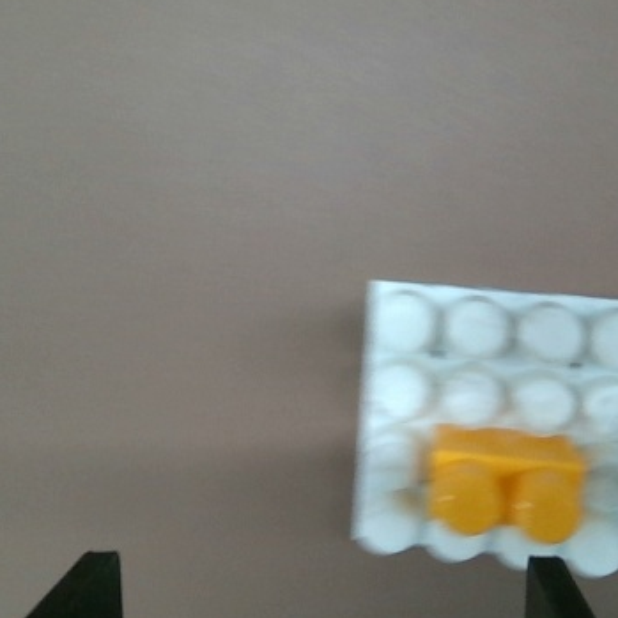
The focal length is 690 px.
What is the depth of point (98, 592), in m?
0.138
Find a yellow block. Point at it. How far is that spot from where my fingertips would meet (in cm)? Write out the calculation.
Where the fingertips would meet: at (327, 569), depth: about 16.4 cm
Yellow block: at (493, 478), depth: about 27.9 cm
Forward = object depth - fingertip depth = 27.9 - 16.4 = 11.5 cm
Right of the fingertips: about 6.0 cm
Down from the fingertips: about 0.6 cm
Distance = sqrt(forward^2 + right^2 + down^2) = sqrt(11.5^2 + 6.0^2 + 0.6^2) = 13.0 cm
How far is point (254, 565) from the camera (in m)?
0.354
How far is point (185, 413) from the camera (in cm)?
34.3
